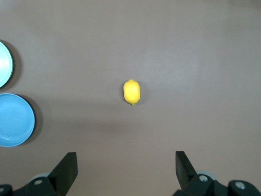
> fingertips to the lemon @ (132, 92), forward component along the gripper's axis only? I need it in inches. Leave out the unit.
16.0
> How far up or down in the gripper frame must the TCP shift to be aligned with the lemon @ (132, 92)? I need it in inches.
up: 0.5
